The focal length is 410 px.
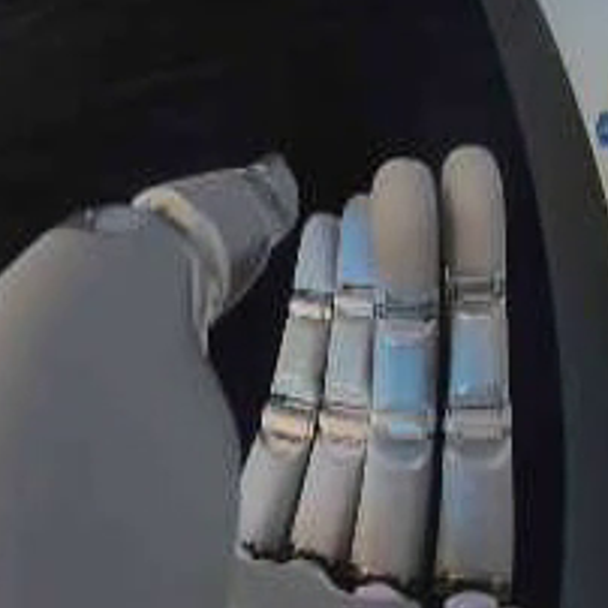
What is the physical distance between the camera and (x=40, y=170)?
2.415 feet

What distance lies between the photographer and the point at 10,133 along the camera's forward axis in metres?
0.792

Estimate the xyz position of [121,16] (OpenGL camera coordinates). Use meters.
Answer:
(-0.398, 0.549, -0.810)

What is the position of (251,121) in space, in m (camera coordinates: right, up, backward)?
(-0.081, 0.245, -0.663)

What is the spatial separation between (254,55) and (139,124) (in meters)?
0.239

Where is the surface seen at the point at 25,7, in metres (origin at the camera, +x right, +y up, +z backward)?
(-0.802, 0.751, -0.936)

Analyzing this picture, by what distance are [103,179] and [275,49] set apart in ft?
1.217

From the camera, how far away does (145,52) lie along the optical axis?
75.9 cm

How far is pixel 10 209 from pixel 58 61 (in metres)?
0.333

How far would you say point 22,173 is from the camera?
29.37 inches

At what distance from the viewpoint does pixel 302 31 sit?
27.27 inches

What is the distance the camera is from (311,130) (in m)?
0.643

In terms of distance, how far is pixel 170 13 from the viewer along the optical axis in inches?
30.56

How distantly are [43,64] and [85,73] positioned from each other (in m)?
0.184

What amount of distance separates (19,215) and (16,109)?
28.2 centimetres

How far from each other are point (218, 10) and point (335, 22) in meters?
0.246

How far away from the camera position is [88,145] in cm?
72.2

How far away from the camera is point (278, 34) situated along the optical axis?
2.303 ft
